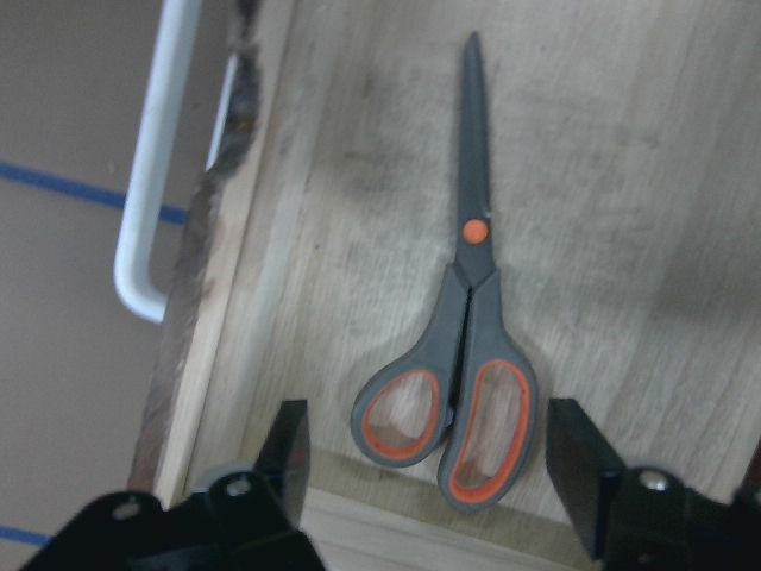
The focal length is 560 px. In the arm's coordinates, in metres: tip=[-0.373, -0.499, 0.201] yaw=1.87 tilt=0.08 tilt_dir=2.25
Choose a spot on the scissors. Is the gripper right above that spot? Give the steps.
Scissors: at (466, 383)
Where the gripper would land: (407, 338)
Error right in the image ≈ 0.024 m
Error up in the image ≈ -0.017 m
Image right, in the arm's axes = (cos(yaw), sin(yaw)) = (cos(1.87), sin(1.87)) = (-0.295, 0.956)
Image up, in the arm's axes = (-sin(yaw), cos(yaw)) = (-0.956, -0.295)
Move = error right * image right + error up * image up = 0.024 * (-0.295, 0.956) + (-0.017) * (-0.956, -0.295) = (0.009, 0.028) m
Target = tip + move = (-0.373, -0.499) + (0.009, 0.028) = (-0.364, -0.471) m
Distance to move = sqrt(0.009^2 + 0.028^2) = 0.029 m
Lined up (within 0.02 m)? 0.029 >= 0.02, so no
